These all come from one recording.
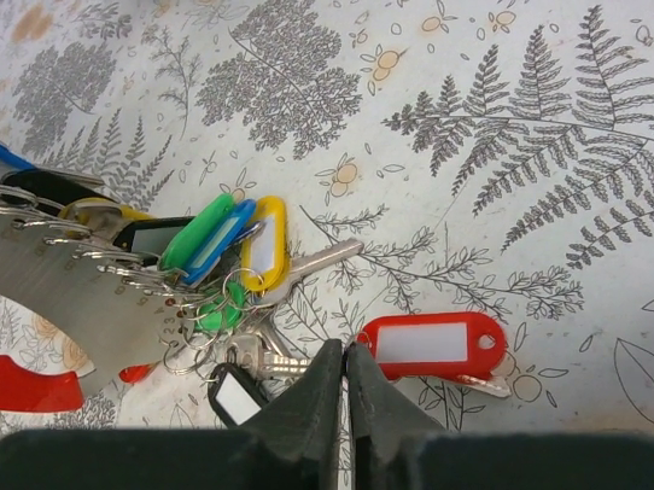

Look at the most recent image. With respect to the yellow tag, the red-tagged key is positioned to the right in the frame.
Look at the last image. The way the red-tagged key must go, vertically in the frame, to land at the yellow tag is up.
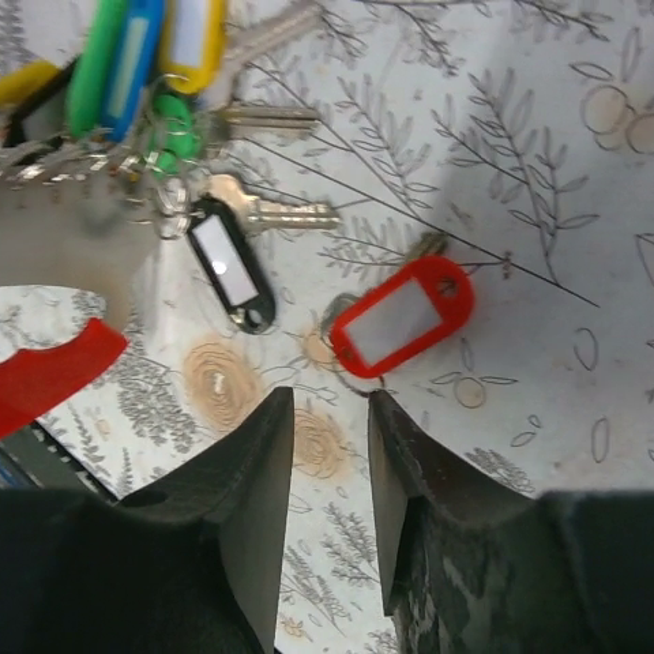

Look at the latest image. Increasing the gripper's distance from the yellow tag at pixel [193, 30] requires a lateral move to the right.
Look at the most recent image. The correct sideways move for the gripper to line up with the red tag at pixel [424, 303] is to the right.
